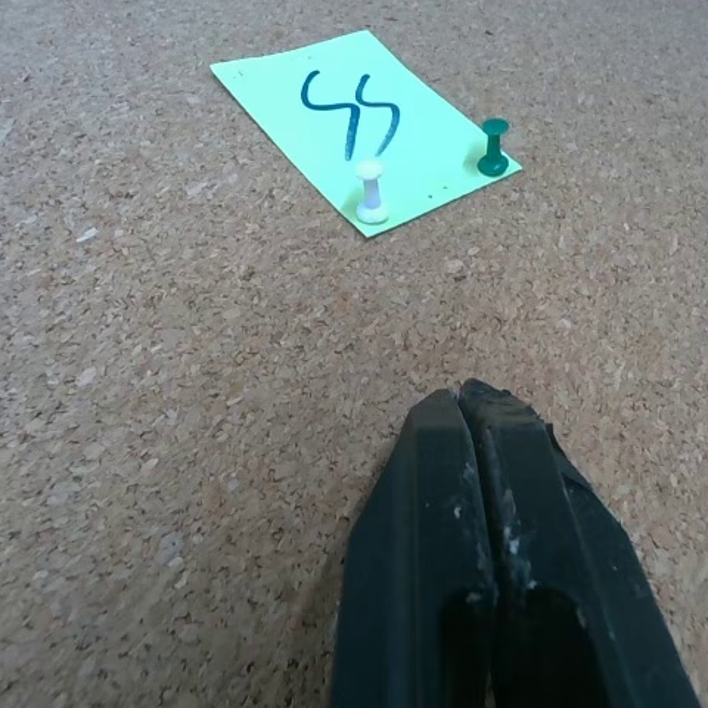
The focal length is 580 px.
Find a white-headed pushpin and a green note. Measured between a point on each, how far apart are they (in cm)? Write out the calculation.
White-headed pushpin: at (373, 210), depth: about 13.3 cm
Green note: at (432, 151), depth: about 15.1 cm
Difference in the image plane: about 2.5 cm
Depth difference = 15.1 - 13.3 = 1.8 cm
Distance = sqrt(difference in the image plane^2 + depth difference^2) = sqrt(2.5^2 + 1.8^2) = 3.1 cm
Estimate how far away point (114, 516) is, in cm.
8.8
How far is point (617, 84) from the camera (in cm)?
18.4
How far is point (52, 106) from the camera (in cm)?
14.3
